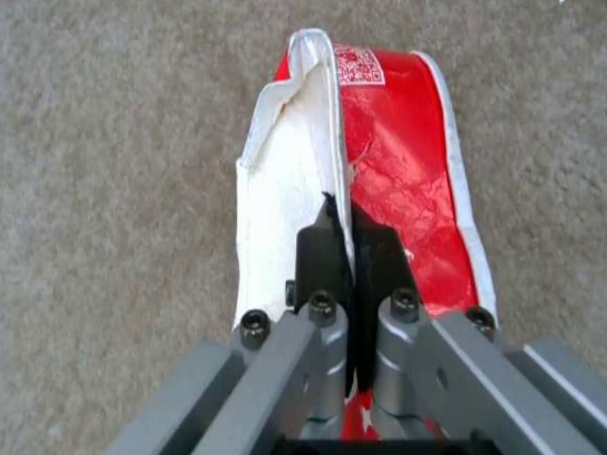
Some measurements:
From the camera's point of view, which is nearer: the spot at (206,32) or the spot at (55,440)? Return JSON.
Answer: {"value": "spot at (55,440)"}
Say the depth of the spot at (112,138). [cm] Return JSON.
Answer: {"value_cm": 20.5}
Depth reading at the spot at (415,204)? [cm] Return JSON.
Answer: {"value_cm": 15.2}
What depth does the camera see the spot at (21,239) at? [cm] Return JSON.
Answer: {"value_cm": 19.4}
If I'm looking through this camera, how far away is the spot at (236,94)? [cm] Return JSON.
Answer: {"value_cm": 20.1}
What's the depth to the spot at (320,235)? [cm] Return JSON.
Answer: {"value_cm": 11.5}
